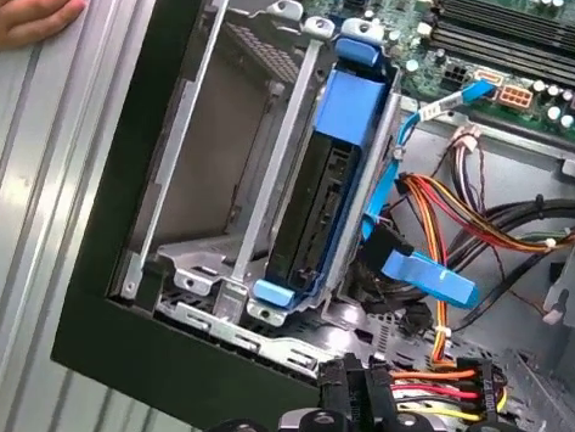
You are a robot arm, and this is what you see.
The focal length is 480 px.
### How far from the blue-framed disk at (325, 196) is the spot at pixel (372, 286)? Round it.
10 cm

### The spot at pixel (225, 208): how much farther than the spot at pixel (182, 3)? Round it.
15 cm

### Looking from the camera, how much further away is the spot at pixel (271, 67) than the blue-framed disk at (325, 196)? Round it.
11 cm

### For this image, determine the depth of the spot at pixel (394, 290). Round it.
28 cm

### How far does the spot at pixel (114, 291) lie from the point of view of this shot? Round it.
21 cm

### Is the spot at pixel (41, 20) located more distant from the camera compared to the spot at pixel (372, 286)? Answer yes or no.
yes

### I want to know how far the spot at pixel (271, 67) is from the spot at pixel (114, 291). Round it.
17 cm

